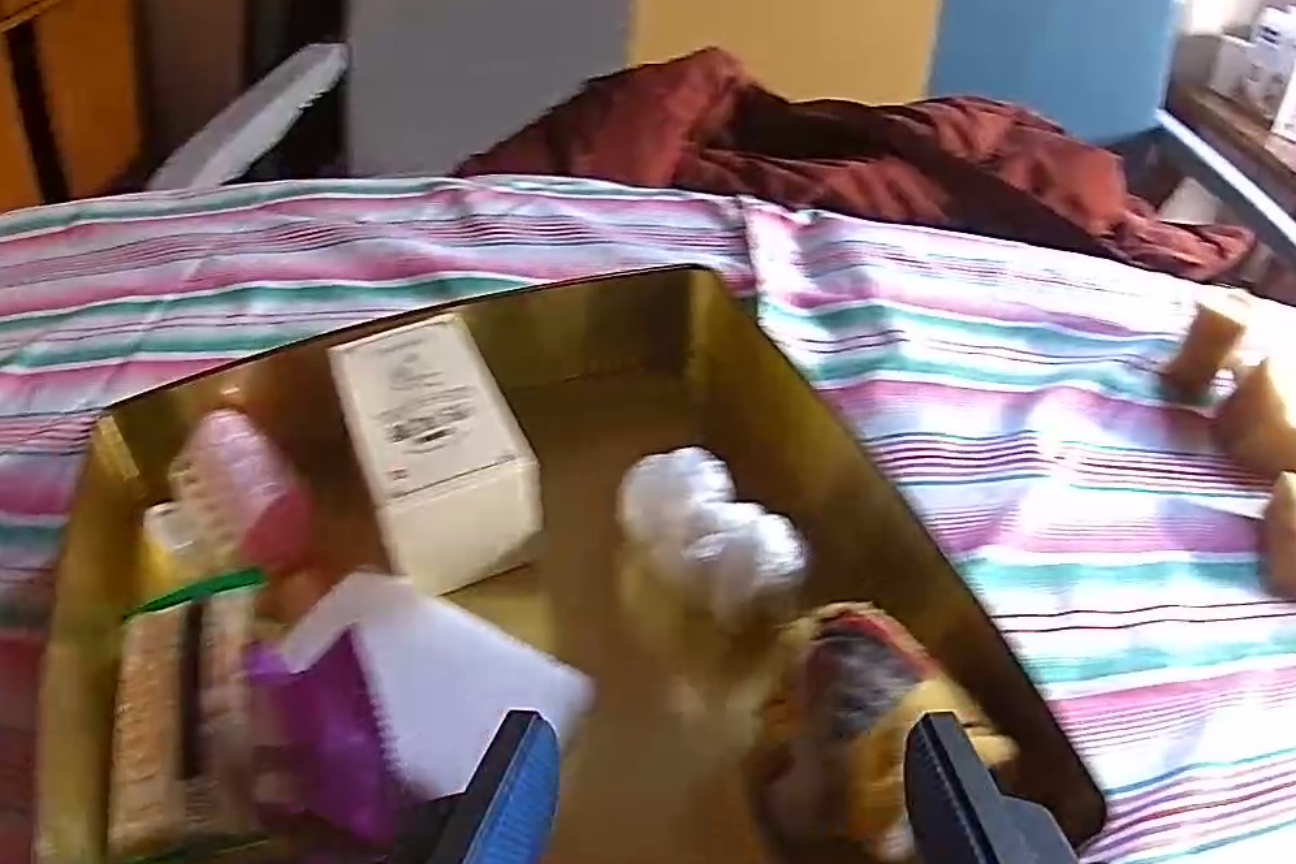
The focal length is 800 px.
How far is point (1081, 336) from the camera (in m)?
0.449
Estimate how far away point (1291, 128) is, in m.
1.028
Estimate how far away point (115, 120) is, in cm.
88.4
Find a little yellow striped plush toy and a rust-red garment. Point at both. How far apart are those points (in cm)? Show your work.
Little yellow striped plush toy: at (851, 688), depth ≈ 20.1 cm
Rust-red garment: at (981, 167), depth ≈ 58.7 cm
Gap in the image plane ≈ 37.2 cm
Depth gap = 58.7 − 20.1 = 38.6 cm
Straight-line distance = √(gap in the image plane² + depth gap²) = √(37.2² + 38.6²) = 53.6 cm
